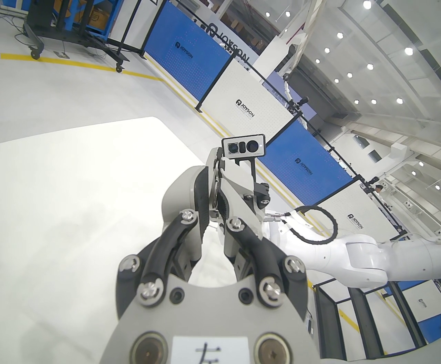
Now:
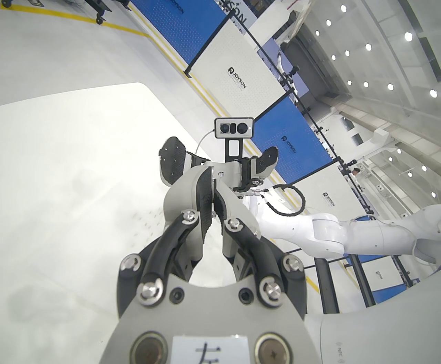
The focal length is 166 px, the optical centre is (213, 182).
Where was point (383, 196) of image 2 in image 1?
[413, 213]
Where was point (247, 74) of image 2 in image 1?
[254, 104]
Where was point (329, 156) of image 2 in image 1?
[348, 175]
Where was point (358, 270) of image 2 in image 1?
[400, 300]
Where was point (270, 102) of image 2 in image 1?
[279, 127]
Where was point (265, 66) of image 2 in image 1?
[271, 95]
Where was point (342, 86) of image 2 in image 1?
[350, 105]
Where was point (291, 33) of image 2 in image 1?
[292, 64]
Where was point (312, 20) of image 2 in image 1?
[311, 50]
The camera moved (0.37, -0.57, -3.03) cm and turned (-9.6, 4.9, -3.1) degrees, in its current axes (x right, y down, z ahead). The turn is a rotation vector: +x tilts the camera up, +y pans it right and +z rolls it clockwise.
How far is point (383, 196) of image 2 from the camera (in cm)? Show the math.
In image 1: (413, 213)
Lens distortion: too large to triangulate
Estimated depth ~ 450.6 cm
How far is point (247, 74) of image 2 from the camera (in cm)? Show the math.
In image 1: (254, 104)
Lens distortion: small
Without the rotation = (254, 104) rotated by (9.6, -4.9, 3.1) degrees = (248, 71)
Parallax in y = 71 - 74 = -3 px, too small to triangulate
Estimated depth ~ 267.0 cm
